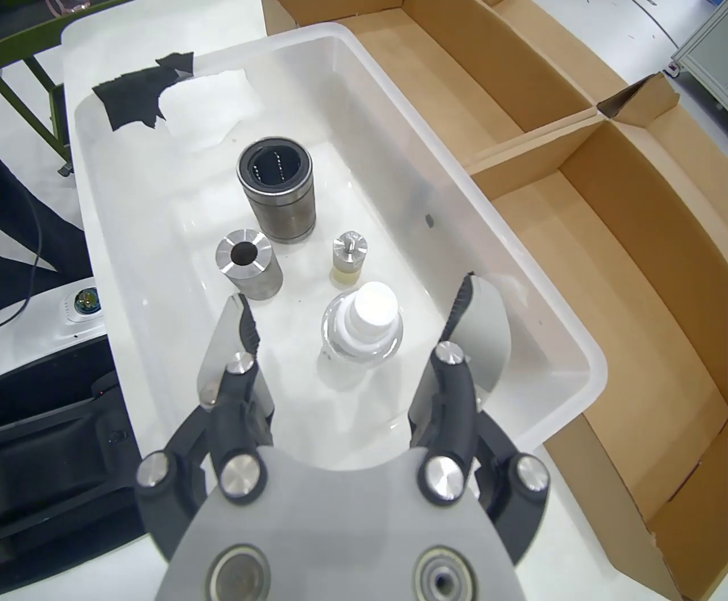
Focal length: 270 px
hey which is further back, the surface at column 160, row 210 or the dark linear bearing at pixel column 276, row 188
Options: the dark linear bearing at pixel column 276, row 188 | the surface at column 160, row 210
the surface at column 160, row 210
how far apart the dark linear bearing at pixel column 276, row 188 and the stud at pixel column 348, row 256
Options: 0.07 m | 0.09 m | 0.05 m | 0.03 m
0.07 m
How far is the slotted steel cylinder at pixel column 248, row 270 from the surface at column 160, row 210?
Options: 0.06 m | 0.13 m | 0.03 m
0.13 m
Range to the surface at column 113, row 20?
Options: 0.16 m | 0.33 m
0.33 m
